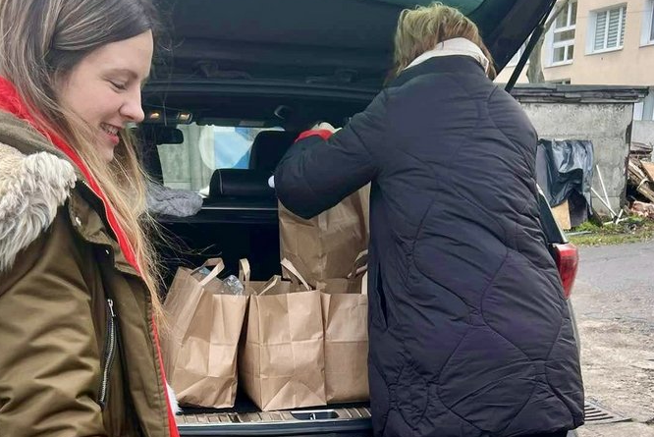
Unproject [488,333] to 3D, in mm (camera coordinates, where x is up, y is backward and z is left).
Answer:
(-281, -1615, -393)

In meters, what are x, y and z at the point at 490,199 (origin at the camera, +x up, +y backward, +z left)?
(0.05, -1.69, -0.41)

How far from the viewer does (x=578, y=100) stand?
32.9 feet

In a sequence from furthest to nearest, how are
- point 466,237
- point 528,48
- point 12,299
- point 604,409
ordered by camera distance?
point 604,409
point 528,48
point 466,237
point 12,299

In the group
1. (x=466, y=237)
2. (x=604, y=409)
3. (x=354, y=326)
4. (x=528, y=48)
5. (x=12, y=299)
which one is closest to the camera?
(x=12, y=299)

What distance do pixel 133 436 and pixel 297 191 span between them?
1.01m

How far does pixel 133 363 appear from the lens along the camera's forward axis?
96cm

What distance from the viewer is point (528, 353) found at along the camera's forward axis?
1635 mm

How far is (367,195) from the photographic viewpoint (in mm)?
2169

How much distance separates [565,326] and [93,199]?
4.19ft

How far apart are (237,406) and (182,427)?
27cm

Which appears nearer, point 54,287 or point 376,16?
point 54,287

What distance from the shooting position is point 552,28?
2387cm

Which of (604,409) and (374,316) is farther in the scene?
(604,409)

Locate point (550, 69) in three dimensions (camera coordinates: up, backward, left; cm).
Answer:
(559, -2524, -836)

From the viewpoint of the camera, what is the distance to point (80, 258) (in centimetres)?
92

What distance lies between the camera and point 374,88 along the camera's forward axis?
2956mm

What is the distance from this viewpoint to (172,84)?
2.68 metres

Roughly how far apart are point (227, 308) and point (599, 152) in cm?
952

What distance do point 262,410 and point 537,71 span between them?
14164 mm

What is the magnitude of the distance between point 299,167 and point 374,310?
463mm

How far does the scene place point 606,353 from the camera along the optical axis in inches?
186

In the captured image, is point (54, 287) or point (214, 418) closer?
point (54, 287)
